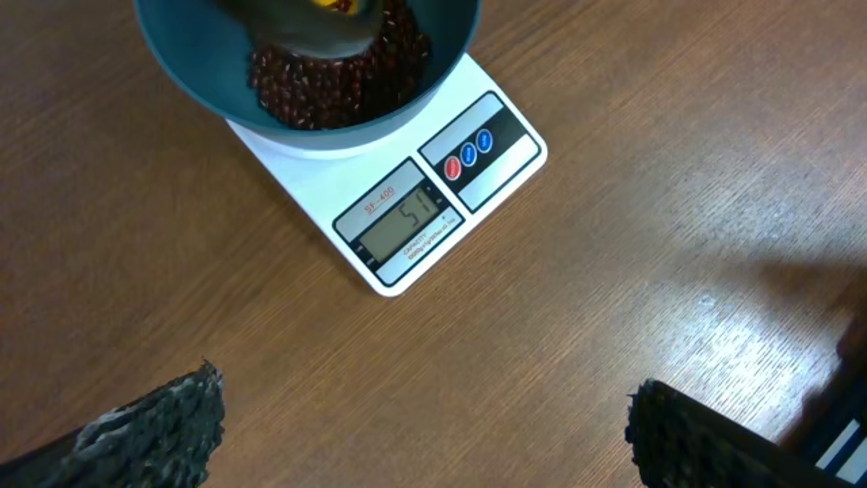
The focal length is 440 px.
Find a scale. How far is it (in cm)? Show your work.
Pixel: (396, 198)
Opposite edges: (308, 214), (477, 65)
Size in the image = sqrt((477 - 308)^2 + (214 - 65)^2) = 225 px
Real size: about 15.1 cm
Depth = focal length * real size / size in the image = 440 * 15.1 / 225 = 29.5 cm
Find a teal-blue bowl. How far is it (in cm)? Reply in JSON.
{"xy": [197, 39], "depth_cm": 24.2}
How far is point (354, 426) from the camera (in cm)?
28.2
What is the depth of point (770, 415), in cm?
30.3
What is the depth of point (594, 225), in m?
0.314
